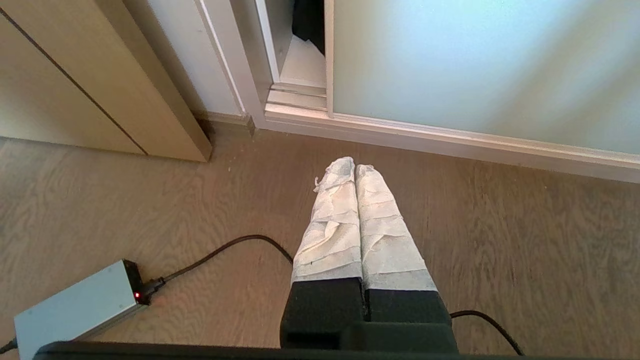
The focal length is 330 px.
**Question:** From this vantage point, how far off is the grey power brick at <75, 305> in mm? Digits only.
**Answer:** 643

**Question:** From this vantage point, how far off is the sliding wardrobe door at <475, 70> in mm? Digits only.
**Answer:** 587

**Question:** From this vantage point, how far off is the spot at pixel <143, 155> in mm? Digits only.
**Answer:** 839

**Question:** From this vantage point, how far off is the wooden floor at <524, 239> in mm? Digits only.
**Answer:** 735

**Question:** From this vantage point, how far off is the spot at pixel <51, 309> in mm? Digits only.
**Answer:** 641

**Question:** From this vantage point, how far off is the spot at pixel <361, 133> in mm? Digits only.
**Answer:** 821

